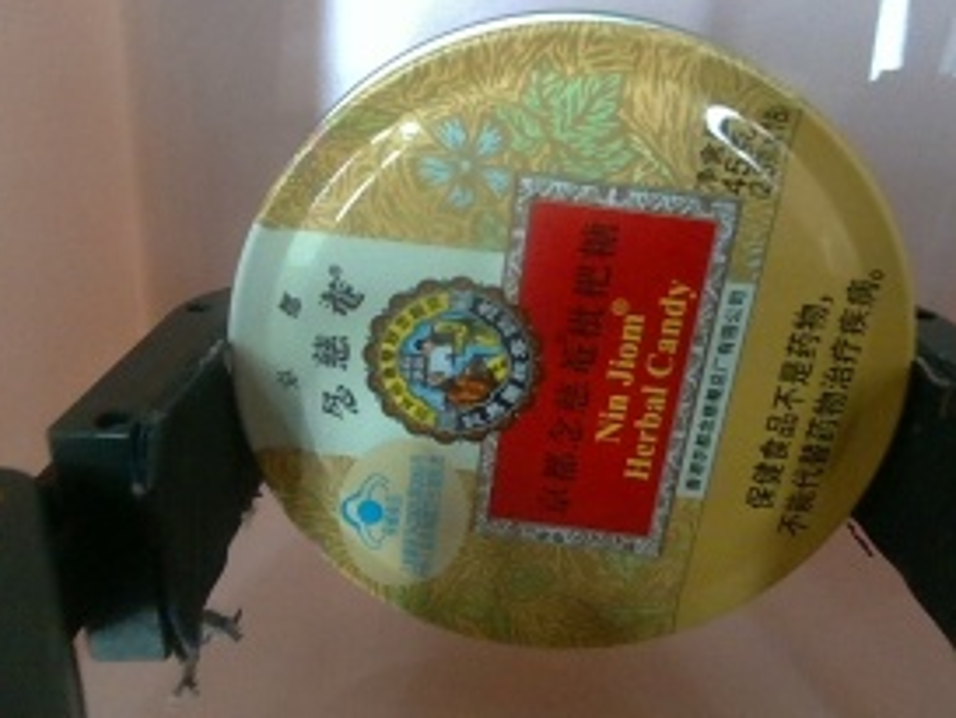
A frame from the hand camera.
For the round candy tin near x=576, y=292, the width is 7 cm.
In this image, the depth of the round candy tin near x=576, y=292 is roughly 8 cm.
